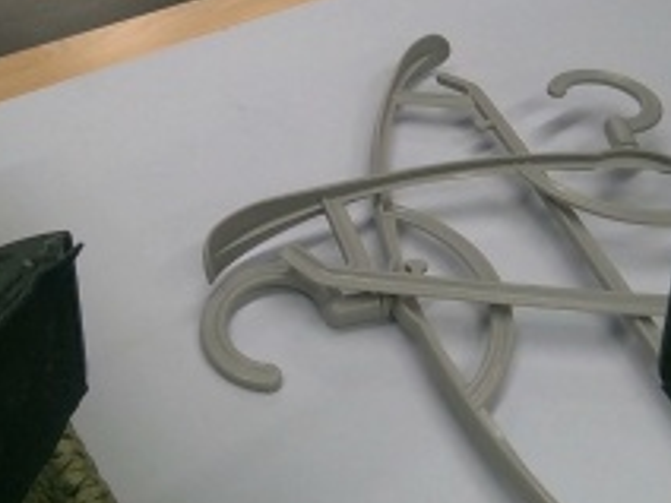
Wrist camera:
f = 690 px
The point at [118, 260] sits 32.4 cm from the camera.
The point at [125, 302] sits 30.7 cm from the camera.
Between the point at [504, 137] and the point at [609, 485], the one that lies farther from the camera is the point at [504, 137].
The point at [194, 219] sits 34.7 cm from the camera.
